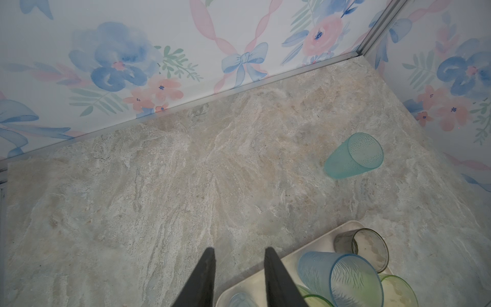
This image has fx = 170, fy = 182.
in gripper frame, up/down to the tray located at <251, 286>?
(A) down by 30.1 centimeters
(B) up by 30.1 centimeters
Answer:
(A)
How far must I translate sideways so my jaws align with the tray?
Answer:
right by 2.0 centimeters
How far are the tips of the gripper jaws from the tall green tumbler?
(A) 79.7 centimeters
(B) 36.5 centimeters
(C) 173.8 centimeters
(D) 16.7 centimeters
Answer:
(B)
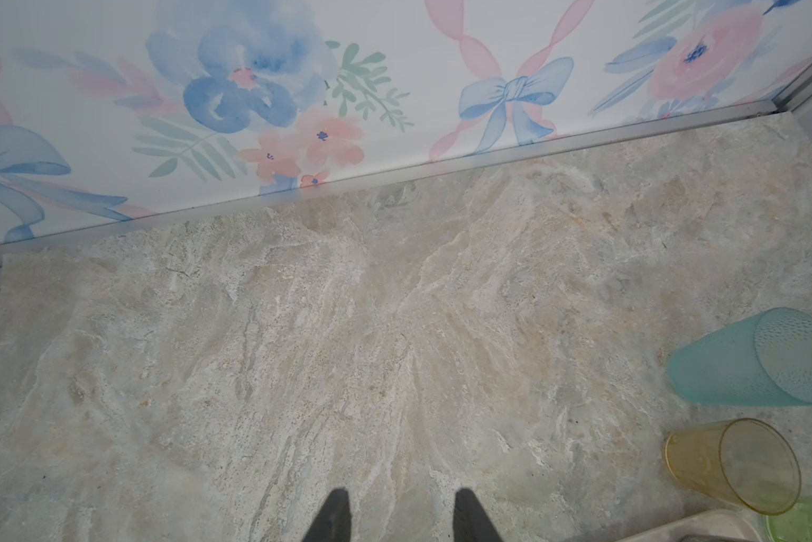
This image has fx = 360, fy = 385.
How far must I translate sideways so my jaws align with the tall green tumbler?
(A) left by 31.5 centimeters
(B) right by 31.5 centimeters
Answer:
(B)
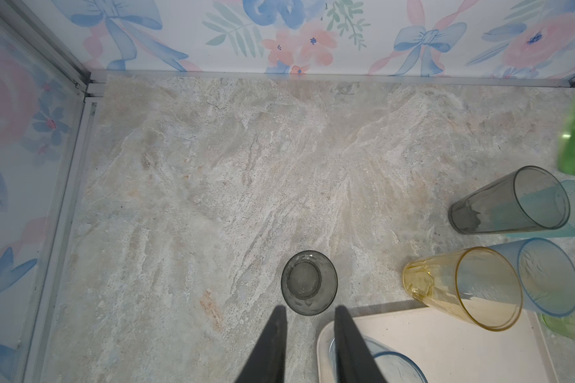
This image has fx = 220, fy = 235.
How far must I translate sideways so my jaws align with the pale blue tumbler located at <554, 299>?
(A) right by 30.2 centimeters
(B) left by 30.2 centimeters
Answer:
(A)
